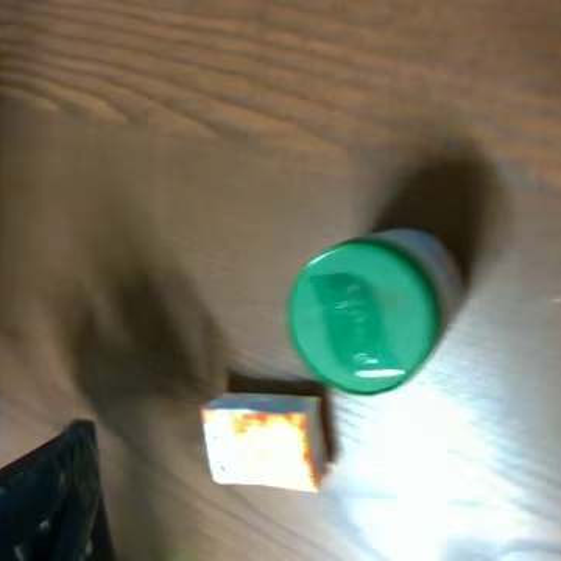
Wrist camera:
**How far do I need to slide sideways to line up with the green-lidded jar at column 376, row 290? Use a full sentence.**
With respect to the gripper tips, the lateral displacement of the green-lidded jar at column 376, row 290 is 0.013 m to the right.

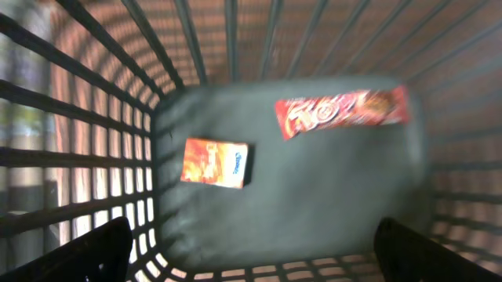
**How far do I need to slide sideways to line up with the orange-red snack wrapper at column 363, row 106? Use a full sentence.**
With respect to the gripper tips, the lateral displacement of the orange-red snack wrapper at column 363, row 106 is 0.146 m to the right.

